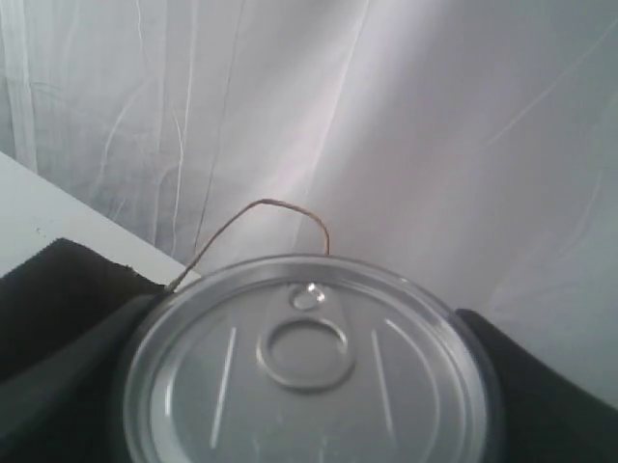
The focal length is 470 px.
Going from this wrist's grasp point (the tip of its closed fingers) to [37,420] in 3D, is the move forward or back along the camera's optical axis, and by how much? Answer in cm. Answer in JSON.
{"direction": "back", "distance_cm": 5.5}

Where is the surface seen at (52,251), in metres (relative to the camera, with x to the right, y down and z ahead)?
(-0.142, 0.022, 0.267)

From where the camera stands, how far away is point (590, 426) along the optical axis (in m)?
0.071

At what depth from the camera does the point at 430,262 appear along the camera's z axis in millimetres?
562

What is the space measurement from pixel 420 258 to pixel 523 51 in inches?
9.75

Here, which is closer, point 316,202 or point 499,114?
point 499,114

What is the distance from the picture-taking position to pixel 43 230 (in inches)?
24.47

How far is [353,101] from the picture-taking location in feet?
1.740

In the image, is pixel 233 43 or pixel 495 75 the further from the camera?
pixel 233 43

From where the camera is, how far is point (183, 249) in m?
0.784

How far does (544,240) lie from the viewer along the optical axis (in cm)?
49.0

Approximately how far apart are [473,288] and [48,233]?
53.1cm

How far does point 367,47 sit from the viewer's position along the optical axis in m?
0.501

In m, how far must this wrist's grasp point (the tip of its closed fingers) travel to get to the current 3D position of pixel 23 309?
0.190

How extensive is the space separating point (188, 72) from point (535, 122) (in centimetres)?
42.8

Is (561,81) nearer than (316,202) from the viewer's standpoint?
Yes

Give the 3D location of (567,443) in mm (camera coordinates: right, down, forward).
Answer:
(36, 32, 67)

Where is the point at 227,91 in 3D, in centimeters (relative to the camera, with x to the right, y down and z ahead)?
(-10.5, -15.6, 61.6)

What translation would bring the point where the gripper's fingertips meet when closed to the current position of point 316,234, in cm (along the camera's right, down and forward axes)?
(1.0, -0.2, 49.8)

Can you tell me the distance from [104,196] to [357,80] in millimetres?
530

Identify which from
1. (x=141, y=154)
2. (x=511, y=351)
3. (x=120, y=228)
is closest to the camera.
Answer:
(x=511, y=351)

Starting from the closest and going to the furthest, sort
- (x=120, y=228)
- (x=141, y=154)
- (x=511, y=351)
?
(x=511, y=351) → (x=120, y=228) → (x=141, y=154)

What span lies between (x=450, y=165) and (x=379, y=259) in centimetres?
15.4

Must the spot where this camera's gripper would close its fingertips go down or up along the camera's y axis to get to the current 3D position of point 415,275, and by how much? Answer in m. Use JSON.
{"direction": "down", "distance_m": 0.046}

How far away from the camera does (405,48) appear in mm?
481

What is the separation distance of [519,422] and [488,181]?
17.58 inches

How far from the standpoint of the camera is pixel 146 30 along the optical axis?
0.646 meters
